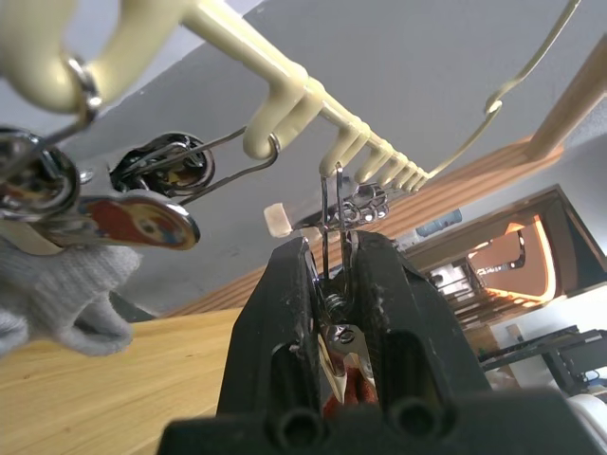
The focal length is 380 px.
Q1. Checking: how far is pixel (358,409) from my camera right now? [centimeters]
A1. Looks like 5.5 cm.

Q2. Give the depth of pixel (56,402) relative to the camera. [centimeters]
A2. It's 27.8 cm away.

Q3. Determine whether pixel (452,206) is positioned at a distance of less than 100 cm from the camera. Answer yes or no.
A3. yes

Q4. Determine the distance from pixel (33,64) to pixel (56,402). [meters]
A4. It's about 0.301 m.

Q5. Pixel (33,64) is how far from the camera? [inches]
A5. The depth is 2.8 in.

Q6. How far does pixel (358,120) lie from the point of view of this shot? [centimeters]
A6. Its depth is about 10.4 cm.

